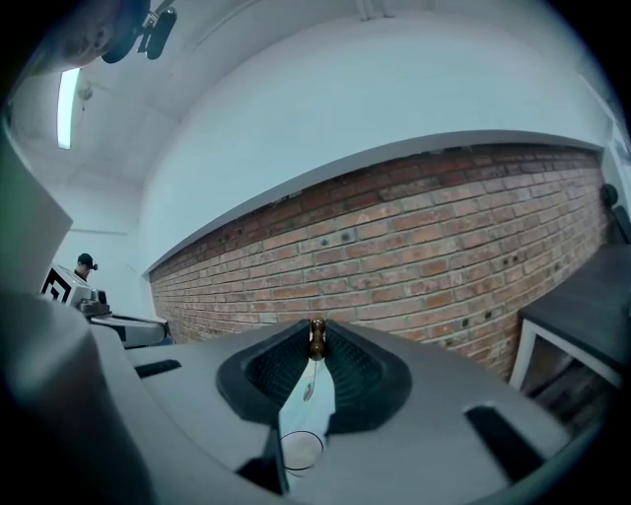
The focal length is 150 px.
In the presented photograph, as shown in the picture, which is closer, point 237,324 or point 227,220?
point 227,220

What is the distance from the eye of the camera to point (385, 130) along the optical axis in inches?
14.14

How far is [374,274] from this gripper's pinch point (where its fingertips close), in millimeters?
448

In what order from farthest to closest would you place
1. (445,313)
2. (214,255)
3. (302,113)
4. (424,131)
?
(214,255), (302,113), (445,313), (424,131)

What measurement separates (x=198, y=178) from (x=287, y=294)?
2.825 ft

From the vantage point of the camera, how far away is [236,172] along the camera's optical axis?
578 millimetres

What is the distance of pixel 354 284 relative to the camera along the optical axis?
52.5 cm

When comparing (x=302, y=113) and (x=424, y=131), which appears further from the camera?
(x=302, y=113)

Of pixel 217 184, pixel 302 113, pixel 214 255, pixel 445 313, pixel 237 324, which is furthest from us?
pixel 214 255

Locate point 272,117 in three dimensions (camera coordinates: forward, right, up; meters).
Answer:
(0.518, -0.194, 0.586)

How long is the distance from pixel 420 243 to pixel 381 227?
0.147 m

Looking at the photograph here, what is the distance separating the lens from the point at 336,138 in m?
0.416

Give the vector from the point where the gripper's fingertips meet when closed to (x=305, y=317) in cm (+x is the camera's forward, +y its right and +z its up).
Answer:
(48.7, -4.0, -23.1)

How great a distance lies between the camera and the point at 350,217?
53.5cm

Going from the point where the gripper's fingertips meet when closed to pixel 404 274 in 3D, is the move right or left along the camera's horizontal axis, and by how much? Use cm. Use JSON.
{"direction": "right", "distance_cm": 31.0}

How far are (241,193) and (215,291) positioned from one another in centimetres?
65.8

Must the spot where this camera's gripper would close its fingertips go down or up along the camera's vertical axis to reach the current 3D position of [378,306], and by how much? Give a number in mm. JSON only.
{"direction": "down", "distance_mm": 150}

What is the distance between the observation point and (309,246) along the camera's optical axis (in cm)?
59.3

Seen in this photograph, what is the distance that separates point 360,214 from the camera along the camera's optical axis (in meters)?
0.522

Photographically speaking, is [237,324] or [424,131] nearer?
[424,131]

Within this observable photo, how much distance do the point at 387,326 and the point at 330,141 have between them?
672 mm

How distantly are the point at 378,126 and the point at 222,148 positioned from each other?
76.9 cm

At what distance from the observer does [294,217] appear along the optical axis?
0.620 meters

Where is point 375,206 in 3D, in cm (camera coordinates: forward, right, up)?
(50.3, 21.2, 15.5)

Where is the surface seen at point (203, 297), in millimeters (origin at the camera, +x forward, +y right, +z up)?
(888, -806, -341)

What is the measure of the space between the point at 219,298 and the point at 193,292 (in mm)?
382

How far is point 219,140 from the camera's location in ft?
2.141
